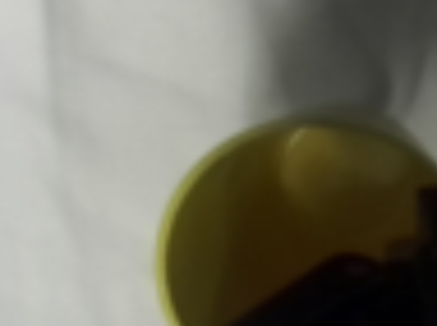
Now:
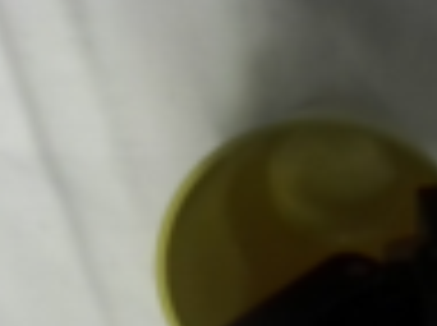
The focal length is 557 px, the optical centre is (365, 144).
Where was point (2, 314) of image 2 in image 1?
out of view
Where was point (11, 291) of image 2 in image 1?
out of view
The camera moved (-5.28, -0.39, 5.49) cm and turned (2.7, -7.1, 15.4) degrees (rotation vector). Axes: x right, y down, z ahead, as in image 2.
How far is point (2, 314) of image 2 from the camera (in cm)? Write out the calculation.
In image 1: out of view, so can't triangulate
Estimated depth ≈ 22.6 cm
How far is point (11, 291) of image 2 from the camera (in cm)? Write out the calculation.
In image 1: out of view, so can't triangulate
Estimated depth ≈ 22.3 cm
